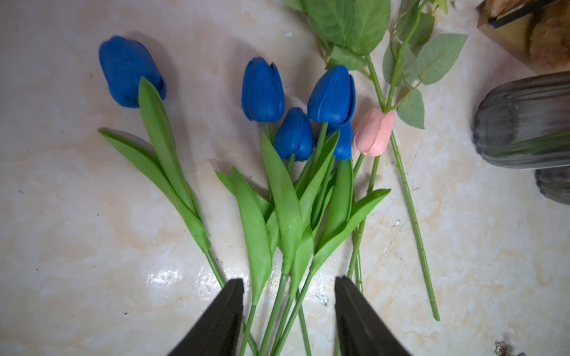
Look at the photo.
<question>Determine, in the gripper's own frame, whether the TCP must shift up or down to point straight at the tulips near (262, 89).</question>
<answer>up</answer>
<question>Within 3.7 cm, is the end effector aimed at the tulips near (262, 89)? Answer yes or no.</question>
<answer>no</answer>
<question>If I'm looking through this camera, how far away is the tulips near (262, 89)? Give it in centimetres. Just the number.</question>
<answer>15.0</answer>
